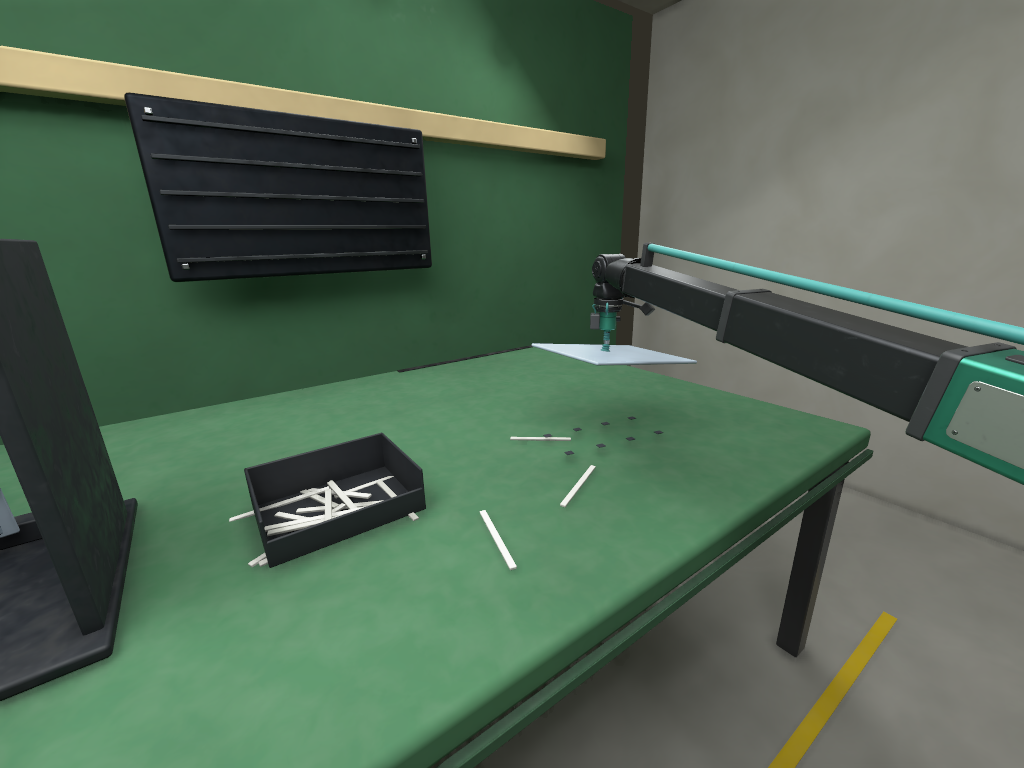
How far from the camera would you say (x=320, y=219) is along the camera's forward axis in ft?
5.477

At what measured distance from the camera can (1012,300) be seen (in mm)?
1744

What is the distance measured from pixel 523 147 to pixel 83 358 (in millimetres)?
2007

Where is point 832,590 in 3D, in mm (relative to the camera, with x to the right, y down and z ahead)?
(1211, 781, 1672)

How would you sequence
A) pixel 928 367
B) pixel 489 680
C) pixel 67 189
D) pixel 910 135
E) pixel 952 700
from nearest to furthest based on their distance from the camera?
pixel 928 367, pixel 489 680, pixel 952 700, pixel 67 189, pixel 910 135

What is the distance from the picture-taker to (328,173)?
5.408ft

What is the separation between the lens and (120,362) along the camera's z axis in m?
1.597

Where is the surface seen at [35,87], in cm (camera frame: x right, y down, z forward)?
(-135.2, -84.1, 125.5)

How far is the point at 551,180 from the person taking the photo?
249.1 cm

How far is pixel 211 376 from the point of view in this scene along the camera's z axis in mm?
1769

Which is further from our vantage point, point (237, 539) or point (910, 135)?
point (910, 135)

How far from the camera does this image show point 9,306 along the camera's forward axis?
0.539m

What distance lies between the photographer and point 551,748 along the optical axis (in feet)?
3.849

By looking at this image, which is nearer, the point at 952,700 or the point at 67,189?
the point at 952,700

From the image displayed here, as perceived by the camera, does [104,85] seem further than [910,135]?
No

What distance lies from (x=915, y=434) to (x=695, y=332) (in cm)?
258.5

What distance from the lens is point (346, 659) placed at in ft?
1.849

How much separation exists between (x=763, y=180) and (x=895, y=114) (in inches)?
22.24

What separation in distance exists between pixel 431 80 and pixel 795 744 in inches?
106.08

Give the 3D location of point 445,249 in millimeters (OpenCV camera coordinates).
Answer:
(-334, -675, 2220)

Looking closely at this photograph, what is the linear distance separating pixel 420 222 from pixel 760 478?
5.234 feet

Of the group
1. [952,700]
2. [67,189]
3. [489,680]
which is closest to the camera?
[489,680]

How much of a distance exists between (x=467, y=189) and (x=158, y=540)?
1934 millimetres
